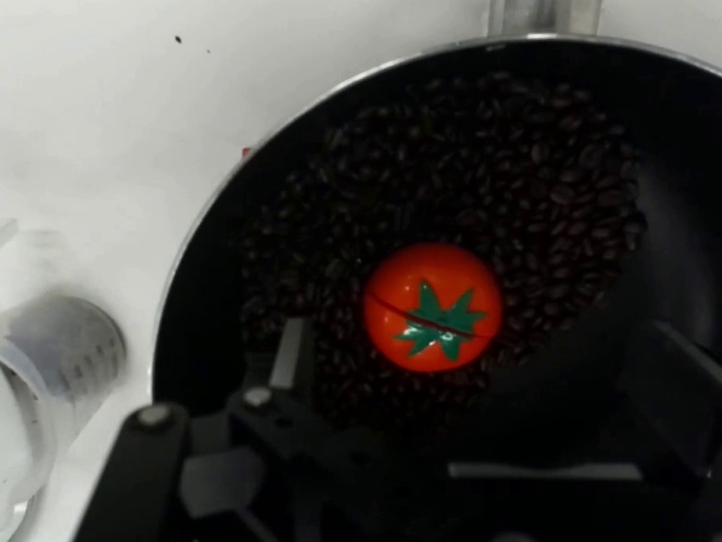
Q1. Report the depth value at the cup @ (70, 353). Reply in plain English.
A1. Maybe 0.278 meters.

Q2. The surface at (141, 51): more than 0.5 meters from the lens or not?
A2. no

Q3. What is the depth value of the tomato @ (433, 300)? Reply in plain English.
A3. Estimated at 0.249 meters.

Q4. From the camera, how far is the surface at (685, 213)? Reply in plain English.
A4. Approximately 0.248 meters.

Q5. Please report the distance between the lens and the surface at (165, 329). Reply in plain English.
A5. Around 0.203 meters.

